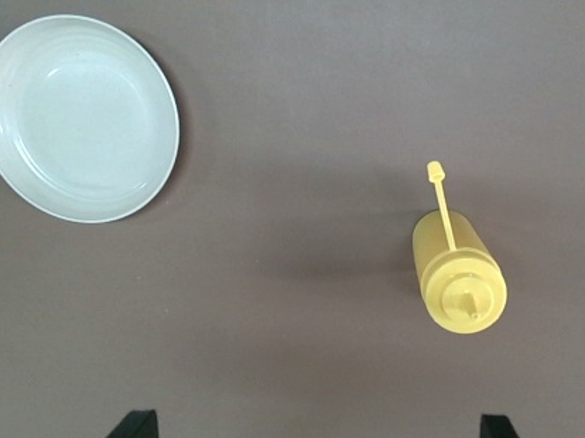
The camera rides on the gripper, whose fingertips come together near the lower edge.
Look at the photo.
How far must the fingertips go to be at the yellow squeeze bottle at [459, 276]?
Approx. 254 mm.
